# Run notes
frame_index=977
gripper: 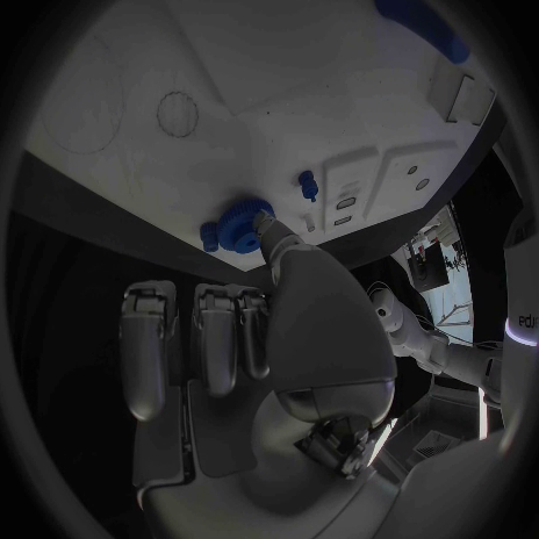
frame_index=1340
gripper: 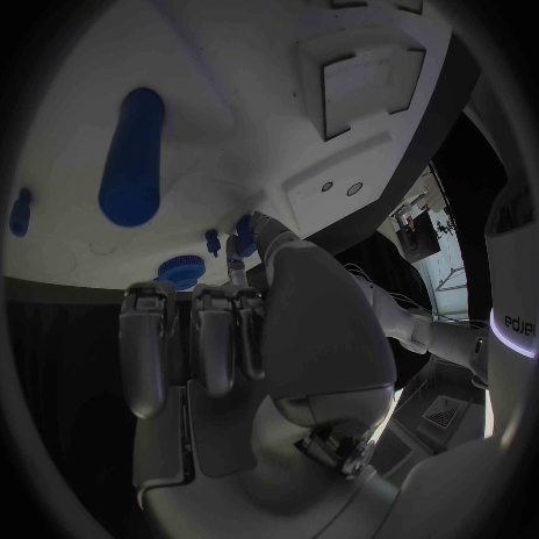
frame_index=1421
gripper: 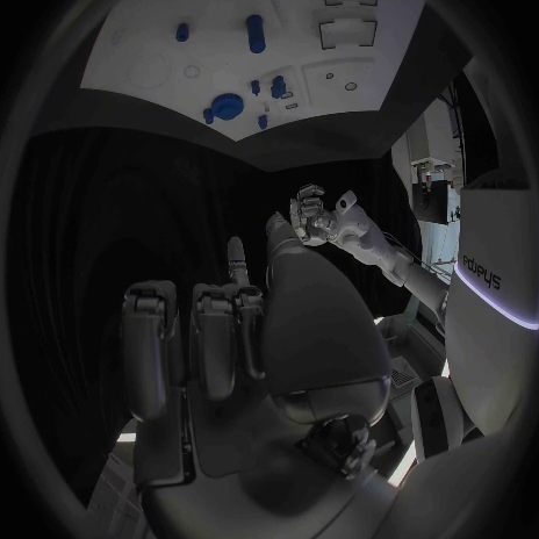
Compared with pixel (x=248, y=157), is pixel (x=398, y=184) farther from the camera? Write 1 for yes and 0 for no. 1
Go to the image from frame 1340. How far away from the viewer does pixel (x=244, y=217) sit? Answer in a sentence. In camera coordinates, pixel (x=244, y=217) has a depth of 0.147m.
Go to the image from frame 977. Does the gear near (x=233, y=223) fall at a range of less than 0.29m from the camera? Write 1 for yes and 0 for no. 1
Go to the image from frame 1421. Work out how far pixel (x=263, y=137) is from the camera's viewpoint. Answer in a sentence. In camera coordinates, pixel (x=263, y=137) has a depth of 0.404m.
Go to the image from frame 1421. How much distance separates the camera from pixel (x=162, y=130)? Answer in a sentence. Measured from the camera, pixel (x=162, y=130) is 0.243m away.
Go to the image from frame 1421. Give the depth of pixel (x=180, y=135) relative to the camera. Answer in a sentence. Pixel (x=180, y=135) sits 0.290m from the camera.
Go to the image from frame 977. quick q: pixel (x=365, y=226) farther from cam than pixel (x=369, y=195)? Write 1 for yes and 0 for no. 1
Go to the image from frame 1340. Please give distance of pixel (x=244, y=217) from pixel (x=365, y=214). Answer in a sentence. Taking depth into account, pixel (x=244, y=217) and pixel (x=365, y=214) are 0.281m apart.
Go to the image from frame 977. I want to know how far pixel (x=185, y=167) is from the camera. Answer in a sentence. From where the picture was taken, pixel (x=185, y=167) is about 0.090m away.
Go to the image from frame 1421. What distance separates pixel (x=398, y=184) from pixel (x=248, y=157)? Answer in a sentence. The distance from pixel (x=398, y=184) to pixel (x=248, y=157) is 1.429m.
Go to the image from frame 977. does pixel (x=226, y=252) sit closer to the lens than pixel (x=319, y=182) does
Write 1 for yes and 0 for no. 0
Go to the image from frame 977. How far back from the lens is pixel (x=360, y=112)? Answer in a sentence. Looking through the camera, pixel (x=360, y=112) is about 0.075m away.
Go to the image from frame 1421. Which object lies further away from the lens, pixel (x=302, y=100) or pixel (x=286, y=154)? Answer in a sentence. From the camera's viewpoint, the farther of pixel (x=302, y=100) and pixel (x=286, y=154) is pixel (x=286, y=154).
